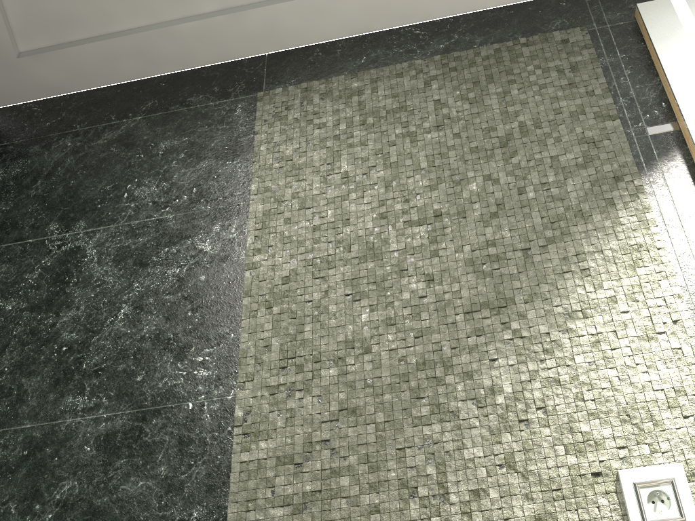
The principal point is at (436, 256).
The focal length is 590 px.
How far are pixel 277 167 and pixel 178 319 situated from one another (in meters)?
0.50

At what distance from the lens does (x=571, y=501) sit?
1149 mm

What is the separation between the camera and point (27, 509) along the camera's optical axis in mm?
1327

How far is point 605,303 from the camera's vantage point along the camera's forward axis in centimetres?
134

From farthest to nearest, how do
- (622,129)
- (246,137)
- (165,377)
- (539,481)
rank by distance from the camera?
(246,137) > (622,129) > (165,377) > (539,481)

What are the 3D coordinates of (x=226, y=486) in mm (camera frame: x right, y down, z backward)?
(-454, 497, -1280)

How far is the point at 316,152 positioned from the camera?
67.7 inches

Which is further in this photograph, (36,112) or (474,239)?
(36,112)

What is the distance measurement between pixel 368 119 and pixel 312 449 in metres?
0.95

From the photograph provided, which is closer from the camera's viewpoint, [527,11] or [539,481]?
[539,481]

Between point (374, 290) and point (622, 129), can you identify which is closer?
point (374, 290)

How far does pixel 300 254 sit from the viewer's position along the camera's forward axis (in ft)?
5.09

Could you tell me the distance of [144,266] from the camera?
1.62 meters

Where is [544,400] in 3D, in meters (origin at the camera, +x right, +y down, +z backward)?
(0.23, 0.31, -1.26)

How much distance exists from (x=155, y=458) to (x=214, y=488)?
17 centimetres

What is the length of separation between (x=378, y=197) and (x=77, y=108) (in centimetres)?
118

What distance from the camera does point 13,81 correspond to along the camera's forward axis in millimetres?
1986

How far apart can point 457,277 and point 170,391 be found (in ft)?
2.42

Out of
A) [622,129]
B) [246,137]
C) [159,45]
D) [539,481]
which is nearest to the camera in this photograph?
[539,481]

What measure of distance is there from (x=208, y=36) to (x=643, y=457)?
5.74ft

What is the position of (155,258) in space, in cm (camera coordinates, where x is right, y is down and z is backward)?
(-77, 1, -163)

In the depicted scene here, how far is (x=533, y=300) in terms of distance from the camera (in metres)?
1.38

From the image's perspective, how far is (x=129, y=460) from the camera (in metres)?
1.34
